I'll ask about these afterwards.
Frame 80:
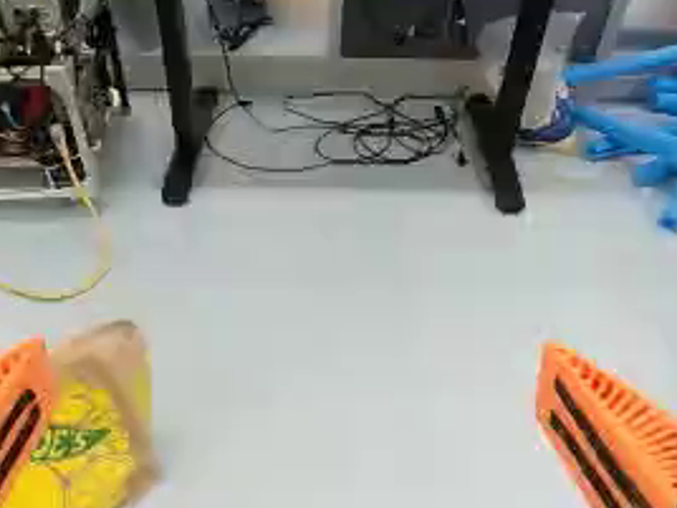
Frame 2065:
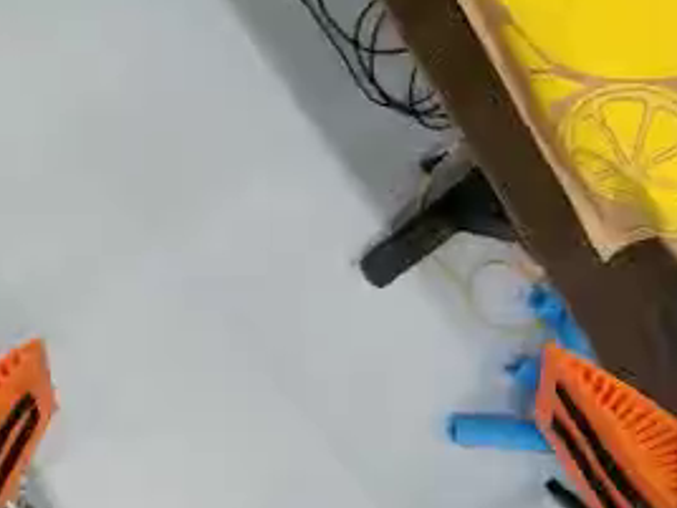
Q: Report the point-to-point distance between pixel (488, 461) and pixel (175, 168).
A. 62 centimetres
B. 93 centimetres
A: B
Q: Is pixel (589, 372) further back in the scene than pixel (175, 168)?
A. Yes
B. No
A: B
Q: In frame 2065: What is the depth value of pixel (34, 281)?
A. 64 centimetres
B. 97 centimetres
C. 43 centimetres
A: B
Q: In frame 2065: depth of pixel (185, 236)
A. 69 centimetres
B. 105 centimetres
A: B
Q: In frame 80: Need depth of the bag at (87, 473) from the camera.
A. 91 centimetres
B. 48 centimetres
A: A
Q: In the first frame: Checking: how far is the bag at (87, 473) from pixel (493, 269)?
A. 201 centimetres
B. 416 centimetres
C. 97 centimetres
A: C
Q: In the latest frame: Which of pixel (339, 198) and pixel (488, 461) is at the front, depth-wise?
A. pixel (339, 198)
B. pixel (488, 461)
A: A
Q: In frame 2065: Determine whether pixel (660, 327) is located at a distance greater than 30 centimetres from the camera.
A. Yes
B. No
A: A
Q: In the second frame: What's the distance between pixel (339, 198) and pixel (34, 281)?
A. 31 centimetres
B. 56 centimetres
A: B
